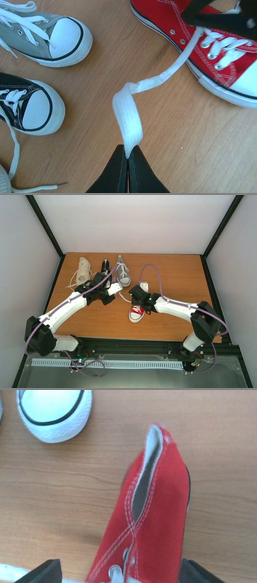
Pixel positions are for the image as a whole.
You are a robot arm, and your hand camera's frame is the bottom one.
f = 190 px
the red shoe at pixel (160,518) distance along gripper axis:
5.0 cm.
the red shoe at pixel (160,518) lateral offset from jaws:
Right: 3.0 cm.
